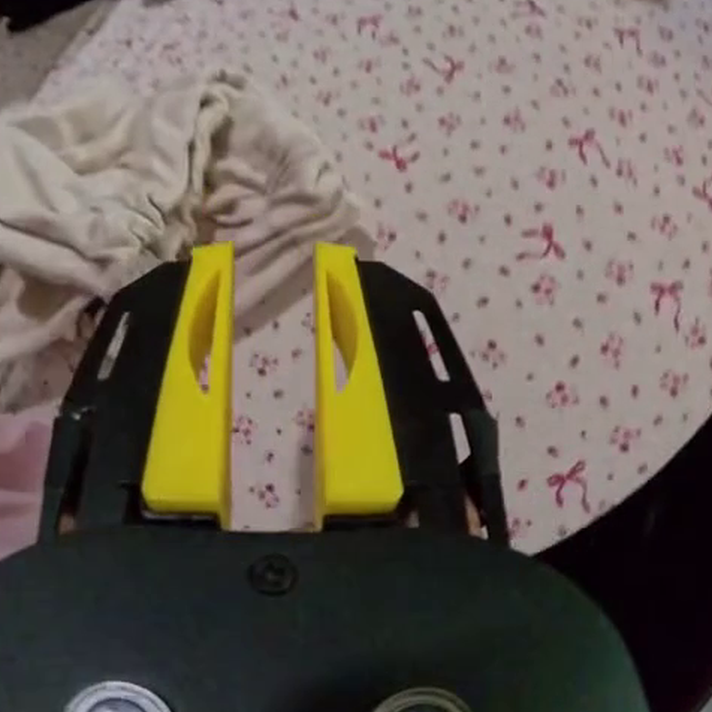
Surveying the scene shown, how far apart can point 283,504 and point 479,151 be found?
1.241ft

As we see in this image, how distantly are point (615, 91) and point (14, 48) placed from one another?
1255 millimetres

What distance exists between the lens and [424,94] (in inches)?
15.39

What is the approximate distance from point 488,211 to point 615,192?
0.128 meters

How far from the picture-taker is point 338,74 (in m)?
0.413

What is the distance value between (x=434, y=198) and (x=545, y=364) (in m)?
0.180

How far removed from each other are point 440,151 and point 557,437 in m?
0.281

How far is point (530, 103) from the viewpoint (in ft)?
1.203

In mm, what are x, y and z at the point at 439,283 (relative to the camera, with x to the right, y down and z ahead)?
(75, -62, 371)

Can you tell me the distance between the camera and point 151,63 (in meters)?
0.485

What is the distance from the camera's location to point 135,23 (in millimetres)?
512

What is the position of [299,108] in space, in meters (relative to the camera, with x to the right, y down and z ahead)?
(-0.056, -0.278, 0.418)

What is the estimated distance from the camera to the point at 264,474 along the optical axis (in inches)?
15.07

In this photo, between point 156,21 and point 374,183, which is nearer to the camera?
point 374,183

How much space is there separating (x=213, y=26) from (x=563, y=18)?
19.33 inches

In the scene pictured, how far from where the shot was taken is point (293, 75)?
42.7 centimetres

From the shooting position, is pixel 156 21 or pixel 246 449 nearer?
pixel 246 449

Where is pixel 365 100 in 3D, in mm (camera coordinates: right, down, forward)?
(20, -273, 404)

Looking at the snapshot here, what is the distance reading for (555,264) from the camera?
352 mm

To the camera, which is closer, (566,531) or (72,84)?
(566,531)

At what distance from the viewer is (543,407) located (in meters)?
0.346
